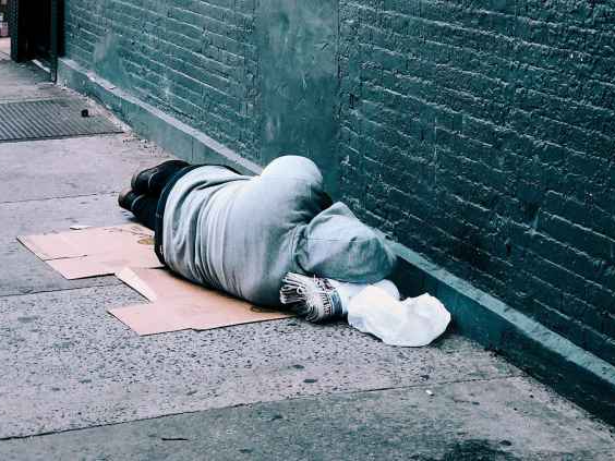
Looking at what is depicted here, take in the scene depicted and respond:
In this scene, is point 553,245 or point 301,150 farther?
point 301,150

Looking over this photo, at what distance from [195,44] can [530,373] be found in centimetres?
451

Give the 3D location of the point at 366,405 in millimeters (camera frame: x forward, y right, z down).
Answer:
(4611, 228, 674)

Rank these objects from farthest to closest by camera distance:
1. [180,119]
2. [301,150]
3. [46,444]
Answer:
[180,119] → [301,150] → [46,444]

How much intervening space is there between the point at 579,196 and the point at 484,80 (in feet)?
2.62

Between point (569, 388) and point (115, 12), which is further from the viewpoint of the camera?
point (115, 12)

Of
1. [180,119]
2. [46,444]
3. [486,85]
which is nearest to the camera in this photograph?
[46,444]

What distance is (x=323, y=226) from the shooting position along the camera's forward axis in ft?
18.5

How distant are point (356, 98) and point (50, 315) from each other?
1921mm

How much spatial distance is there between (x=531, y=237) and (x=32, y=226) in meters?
3.37

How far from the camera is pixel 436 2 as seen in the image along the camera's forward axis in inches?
215

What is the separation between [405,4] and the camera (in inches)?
225

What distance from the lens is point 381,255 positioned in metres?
5.60

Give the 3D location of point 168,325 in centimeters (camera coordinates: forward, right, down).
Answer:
(547, -63, 43)

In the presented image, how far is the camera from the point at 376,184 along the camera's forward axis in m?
6.13

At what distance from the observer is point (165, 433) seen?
4.34 meters

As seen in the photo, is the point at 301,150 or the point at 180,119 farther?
the point at 180,119

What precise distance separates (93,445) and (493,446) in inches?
55.8

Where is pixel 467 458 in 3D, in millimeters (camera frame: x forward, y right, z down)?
(4173, 556, 793)

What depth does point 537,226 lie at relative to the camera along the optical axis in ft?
16.0

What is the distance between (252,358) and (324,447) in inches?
37.4

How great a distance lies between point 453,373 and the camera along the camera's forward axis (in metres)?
4.97

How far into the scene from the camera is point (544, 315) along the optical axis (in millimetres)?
4906
